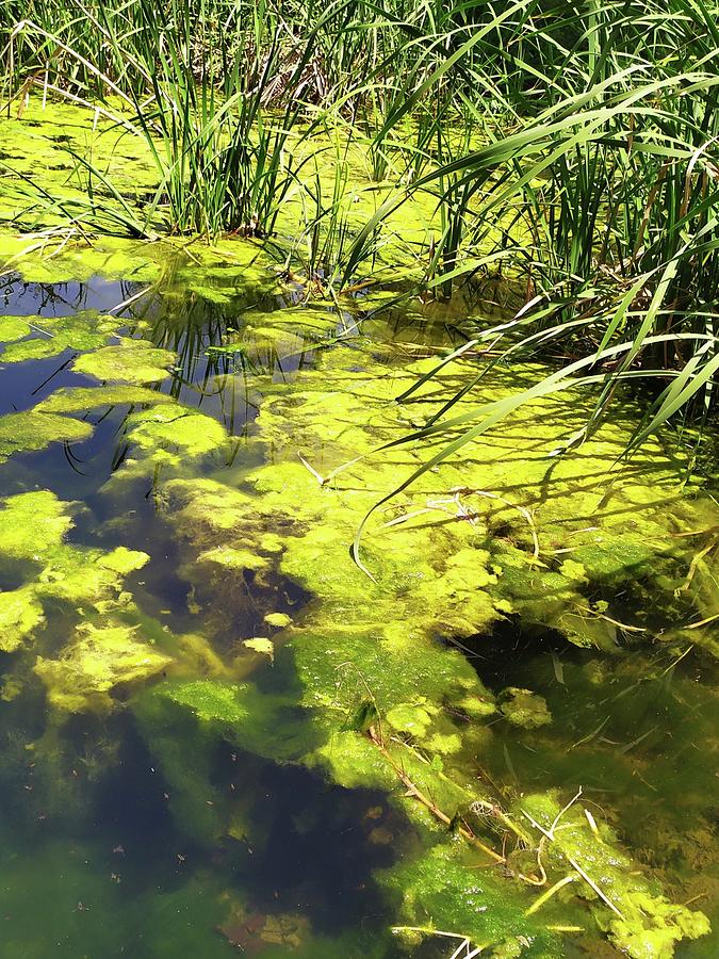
Input: How far from the camera would you say the spot at (684, 584) is? I need it in metres. Number only.
Output: 3.67
Input: What depth does the camera see the floating algae clump at (98, 666) at? I need it in metres. Number only.
Output: 3.14
Input: What depth does the camera see the spot at (196, 733) at? I need it in metres. Number only.
Output: 3.03
Input: Compute the depth of the spot at (466, 709) in camera coordinates. I need it in metres. Number only.
Output: 3.20
Input: how far away is the spot at (590, 684) from the camera in this shot
I need it in metres. Number only.
Output: 3.31
